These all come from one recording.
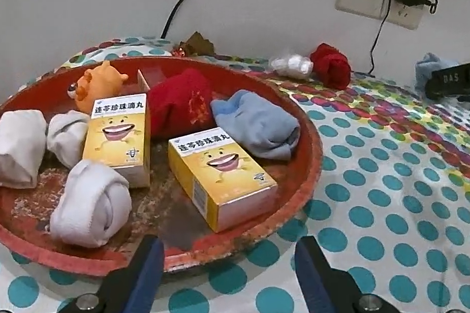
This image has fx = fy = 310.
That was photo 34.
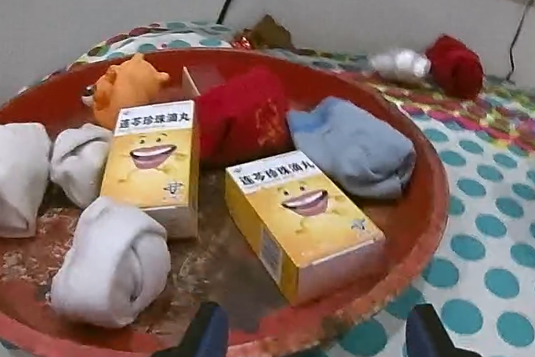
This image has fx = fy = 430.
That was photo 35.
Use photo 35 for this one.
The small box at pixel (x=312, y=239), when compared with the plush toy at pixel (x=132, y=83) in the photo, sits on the right.
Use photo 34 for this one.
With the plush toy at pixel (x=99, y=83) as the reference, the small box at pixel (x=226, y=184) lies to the right in the picture.
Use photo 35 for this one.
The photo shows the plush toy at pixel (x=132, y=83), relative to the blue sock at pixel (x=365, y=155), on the left.
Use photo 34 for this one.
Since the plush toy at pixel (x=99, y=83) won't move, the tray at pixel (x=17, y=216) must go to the right in the image to meet it.
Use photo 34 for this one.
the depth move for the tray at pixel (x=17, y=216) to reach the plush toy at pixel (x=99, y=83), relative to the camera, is farther
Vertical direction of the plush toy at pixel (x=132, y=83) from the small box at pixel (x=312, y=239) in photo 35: up
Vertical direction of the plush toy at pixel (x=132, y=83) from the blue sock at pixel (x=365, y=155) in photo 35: up
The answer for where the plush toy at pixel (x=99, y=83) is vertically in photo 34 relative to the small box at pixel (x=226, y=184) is up.
